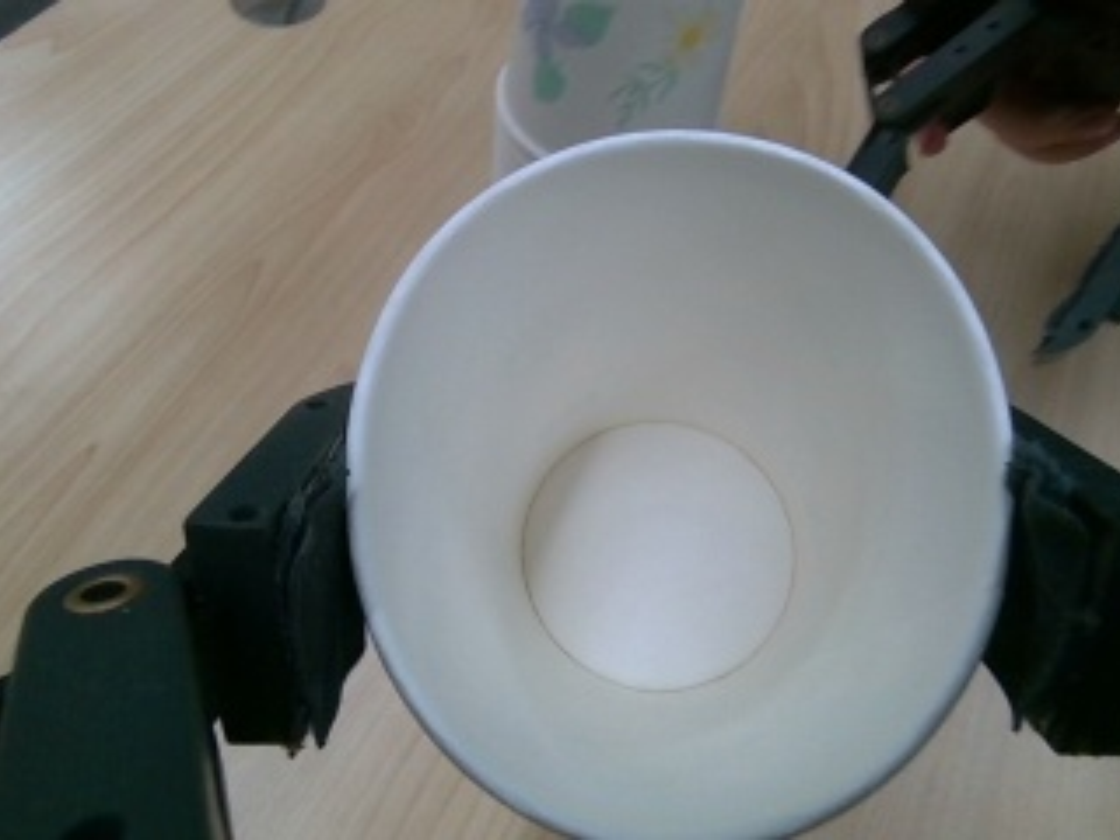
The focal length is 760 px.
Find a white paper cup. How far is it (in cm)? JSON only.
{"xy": [677, 446], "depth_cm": 14.2}
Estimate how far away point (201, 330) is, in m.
0.303
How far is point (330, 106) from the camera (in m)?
0.369
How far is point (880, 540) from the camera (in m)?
0.097
